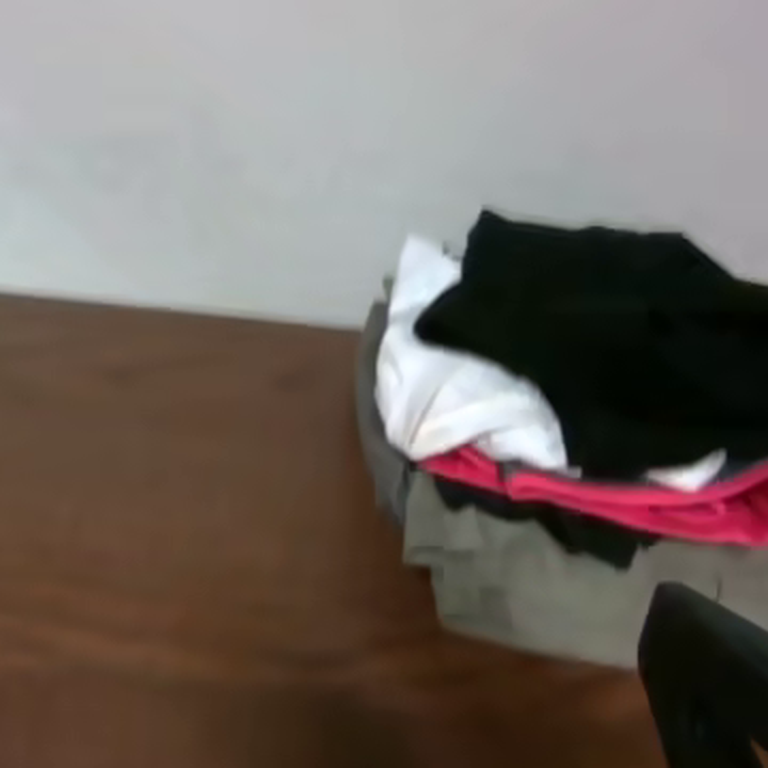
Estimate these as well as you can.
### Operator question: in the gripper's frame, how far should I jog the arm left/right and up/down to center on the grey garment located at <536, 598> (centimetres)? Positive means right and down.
[12.6, 19.0]

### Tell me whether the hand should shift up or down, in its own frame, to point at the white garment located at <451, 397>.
down

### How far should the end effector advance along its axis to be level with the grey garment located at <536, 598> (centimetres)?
21.9

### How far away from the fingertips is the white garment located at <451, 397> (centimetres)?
29.1

